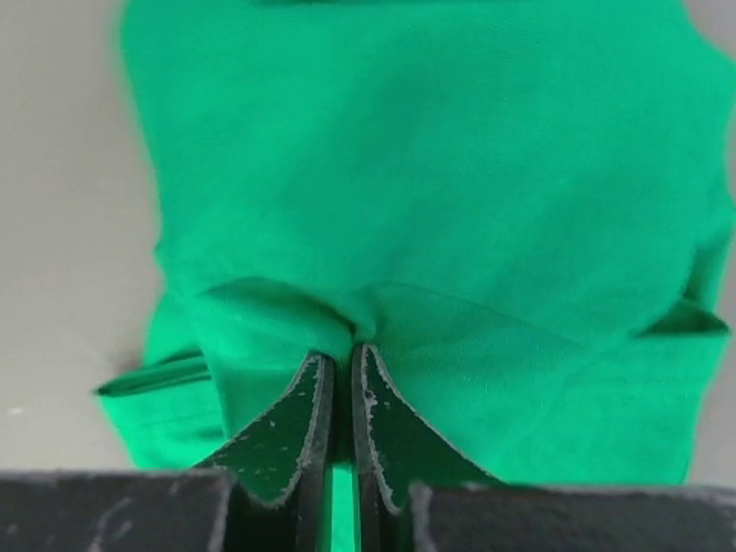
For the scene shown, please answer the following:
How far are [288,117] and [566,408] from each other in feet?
0.391

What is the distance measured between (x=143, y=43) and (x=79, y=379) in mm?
127

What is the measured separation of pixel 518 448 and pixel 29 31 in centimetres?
19.9

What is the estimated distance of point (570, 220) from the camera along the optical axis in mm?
154

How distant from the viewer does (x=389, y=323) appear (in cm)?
15.4

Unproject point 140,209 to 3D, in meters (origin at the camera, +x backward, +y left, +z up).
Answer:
(-0.200, 0.076, 0.022)

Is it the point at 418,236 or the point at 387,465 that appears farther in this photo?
the point at 418,236

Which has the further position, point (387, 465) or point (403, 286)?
point (403, 286)

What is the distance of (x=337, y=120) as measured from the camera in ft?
0.496

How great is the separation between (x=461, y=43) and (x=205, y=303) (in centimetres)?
9.2

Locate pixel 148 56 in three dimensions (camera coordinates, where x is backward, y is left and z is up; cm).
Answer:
(-15.8, 5.8, 5.8)

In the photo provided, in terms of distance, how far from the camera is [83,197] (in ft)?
0.652

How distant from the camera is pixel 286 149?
152 millimetres

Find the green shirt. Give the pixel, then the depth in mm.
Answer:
[423,163], 153 mm

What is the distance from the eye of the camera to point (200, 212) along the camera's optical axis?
0.155m

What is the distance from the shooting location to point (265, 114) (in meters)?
0.152

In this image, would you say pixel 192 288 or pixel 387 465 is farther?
pixel 192 288

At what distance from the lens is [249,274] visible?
0.152m
